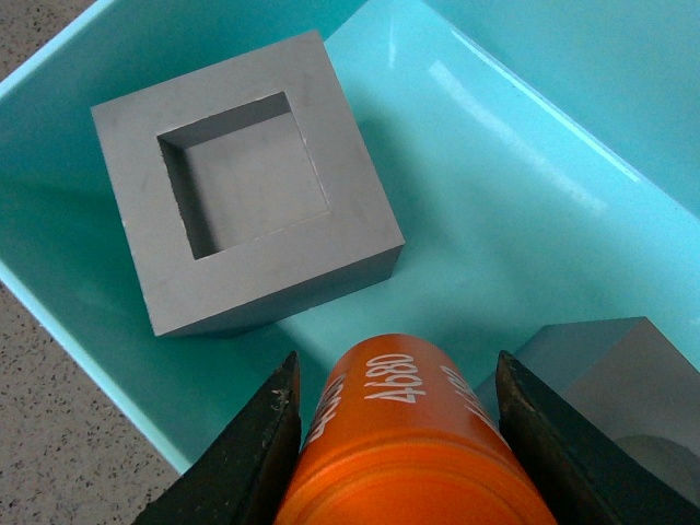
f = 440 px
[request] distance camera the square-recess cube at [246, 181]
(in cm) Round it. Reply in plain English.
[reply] 16 centimeters from the camera.
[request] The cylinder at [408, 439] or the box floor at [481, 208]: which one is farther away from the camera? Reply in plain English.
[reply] The box floor lies farther out.
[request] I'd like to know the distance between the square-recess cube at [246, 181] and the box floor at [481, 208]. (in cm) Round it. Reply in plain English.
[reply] The distance is about 13 centimeters.
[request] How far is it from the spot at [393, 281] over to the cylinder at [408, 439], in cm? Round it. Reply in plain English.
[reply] About 16 centimeters, straight-line.
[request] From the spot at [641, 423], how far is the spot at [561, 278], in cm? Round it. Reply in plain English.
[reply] About 10 centimeters.
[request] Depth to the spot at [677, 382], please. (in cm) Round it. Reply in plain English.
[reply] The depth is 14 centimeters.
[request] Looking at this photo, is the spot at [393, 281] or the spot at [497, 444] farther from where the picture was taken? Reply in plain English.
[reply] That would be the spot at [393, 281].
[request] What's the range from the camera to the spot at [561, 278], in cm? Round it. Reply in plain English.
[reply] The depth is 22 centimeters.
